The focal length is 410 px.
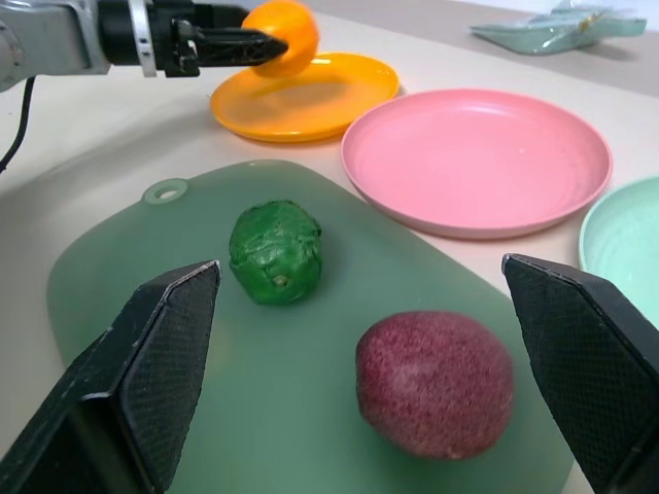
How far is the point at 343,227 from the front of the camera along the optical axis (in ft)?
0.94

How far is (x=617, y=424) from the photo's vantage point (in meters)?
0.06

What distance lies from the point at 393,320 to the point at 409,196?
0.520 feet

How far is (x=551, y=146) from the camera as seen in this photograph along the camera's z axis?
32.1cm

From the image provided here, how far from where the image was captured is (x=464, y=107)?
0.38 m

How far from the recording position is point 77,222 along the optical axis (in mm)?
326

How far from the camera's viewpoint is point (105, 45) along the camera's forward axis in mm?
310

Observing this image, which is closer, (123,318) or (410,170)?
(123,318)

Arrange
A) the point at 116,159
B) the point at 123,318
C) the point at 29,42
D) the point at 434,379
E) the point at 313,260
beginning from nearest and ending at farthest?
1. the point at 123,318
2. the point at 434,379
3. the point at 313,260
4. the point at 29,42
5. the point at 116,159

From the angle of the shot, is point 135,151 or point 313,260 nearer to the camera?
point 313,260

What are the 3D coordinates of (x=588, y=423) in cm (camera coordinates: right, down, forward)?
(4.6, 3.0, 6.9)

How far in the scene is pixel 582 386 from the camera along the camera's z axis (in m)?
0.07

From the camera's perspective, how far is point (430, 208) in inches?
11.45

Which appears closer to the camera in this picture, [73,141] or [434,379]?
[434,379]

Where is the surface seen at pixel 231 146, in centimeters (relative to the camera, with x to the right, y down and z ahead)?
(-9.0, -9.7, 39.4)

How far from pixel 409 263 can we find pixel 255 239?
99mm

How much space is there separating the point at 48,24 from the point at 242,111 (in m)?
0.19

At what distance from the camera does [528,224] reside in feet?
0.82

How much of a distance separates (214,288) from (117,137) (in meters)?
0.41

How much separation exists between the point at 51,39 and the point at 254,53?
14.5 cm

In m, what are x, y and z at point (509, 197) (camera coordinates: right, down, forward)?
(0.131, -0.035, 0.287)

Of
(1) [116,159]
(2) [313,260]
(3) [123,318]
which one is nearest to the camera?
(3) [123,318]

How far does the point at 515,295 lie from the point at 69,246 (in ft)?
1.03
